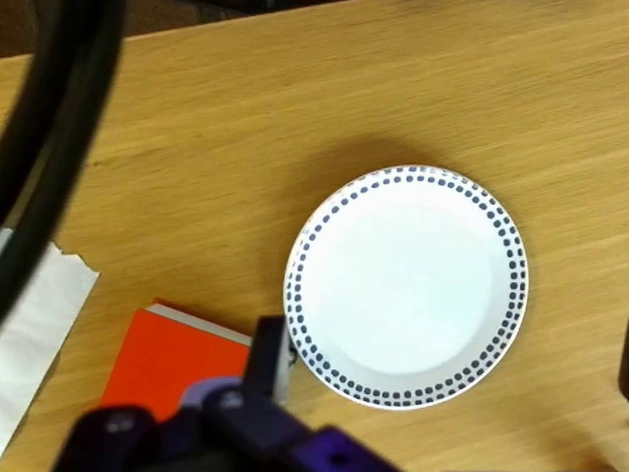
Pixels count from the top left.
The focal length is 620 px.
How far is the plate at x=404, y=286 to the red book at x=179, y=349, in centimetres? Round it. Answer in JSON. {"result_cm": 24}
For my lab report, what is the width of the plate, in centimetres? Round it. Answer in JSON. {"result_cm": 26}
